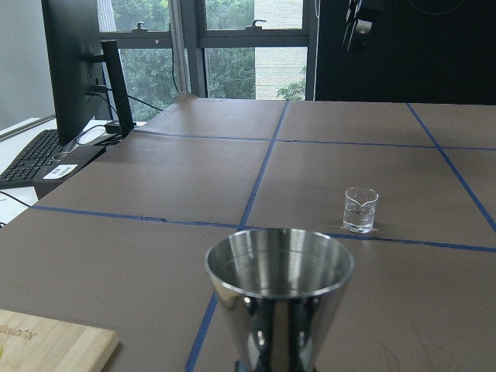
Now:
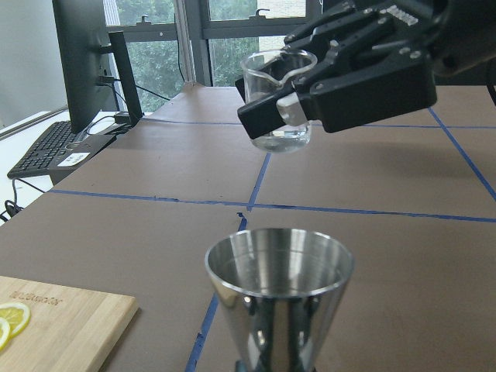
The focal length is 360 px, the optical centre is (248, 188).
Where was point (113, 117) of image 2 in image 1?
[104, 126]
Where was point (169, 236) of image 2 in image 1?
[155, 261]
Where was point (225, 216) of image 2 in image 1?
[215, 240]
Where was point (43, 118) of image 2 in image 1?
[32, 126]
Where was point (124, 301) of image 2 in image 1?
[103, 335]
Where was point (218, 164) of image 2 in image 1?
[209, 182]
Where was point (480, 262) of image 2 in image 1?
[477, 297]
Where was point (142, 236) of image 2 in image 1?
[127, 260]
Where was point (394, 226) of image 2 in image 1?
[388, 255]
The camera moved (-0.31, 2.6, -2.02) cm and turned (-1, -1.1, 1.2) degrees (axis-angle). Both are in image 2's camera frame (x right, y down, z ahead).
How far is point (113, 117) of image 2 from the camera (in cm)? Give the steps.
In image 1: (104, 126)
Lens distortion: small
Without the rotation = (104, 126) rotated by (1, 1.1, -1.2) degrees = (110, 123)
Parallax in y = 123 - 117 = 6 px, too small to triangulate
Estimated depth ≈ 133.8 cm
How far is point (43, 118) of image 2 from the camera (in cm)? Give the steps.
In image 1: (32, 126)
Lens distortion: small
Without the rotation = (32, 126) rotated by (1, 1.1, -1.2) degrees = (39, 125)
Parallax in y = 125 - 118 = 7 px, too small to triangulate
Estimated depth ≈ 142.7 cm
